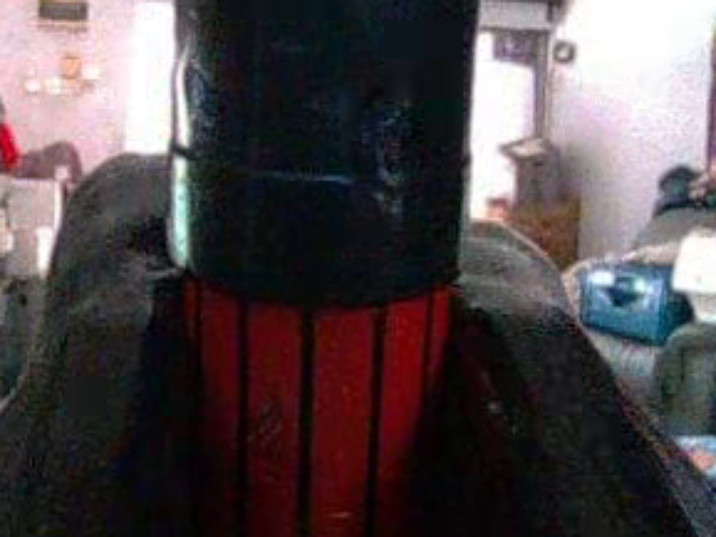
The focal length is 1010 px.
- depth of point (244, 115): 0.066 meters.
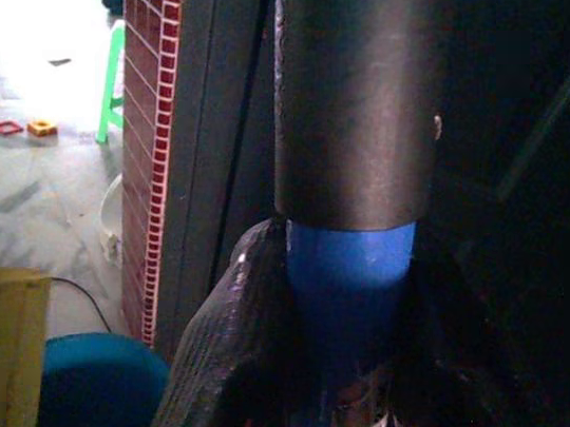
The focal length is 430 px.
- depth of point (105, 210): 1.161 meters.
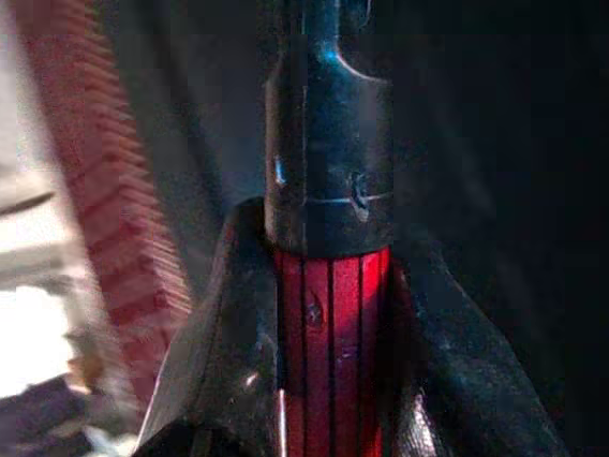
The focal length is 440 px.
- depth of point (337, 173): 0.066 meters.
